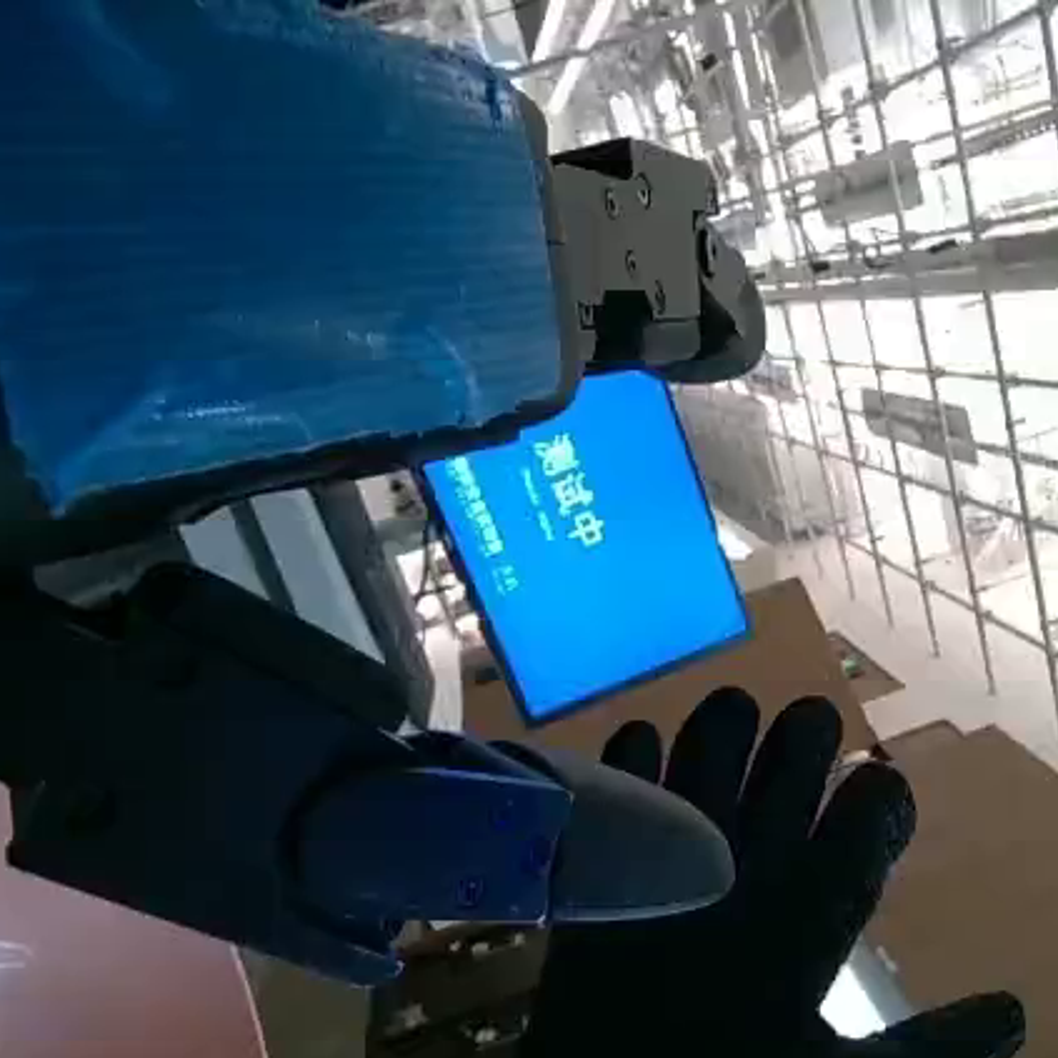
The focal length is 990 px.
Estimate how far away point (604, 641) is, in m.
1.33
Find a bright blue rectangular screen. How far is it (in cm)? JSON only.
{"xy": [581, 554], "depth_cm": 130.0}
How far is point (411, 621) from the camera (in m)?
1.29
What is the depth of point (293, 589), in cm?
105.6
